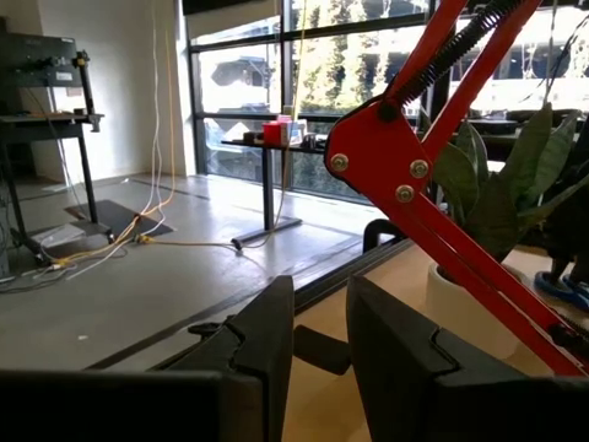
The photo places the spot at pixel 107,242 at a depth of 2.93 metres.
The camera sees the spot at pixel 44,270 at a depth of 2.47 metres.
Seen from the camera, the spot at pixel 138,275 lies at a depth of 2.42 metres.
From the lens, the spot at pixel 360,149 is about 0.21 metres away.
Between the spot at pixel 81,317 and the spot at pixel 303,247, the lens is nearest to the spot at pixel 81,317.
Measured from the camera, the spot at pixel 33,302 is 2.10 metres away.
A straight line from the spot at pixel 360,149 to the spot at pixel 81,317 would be 2.15 metres long.
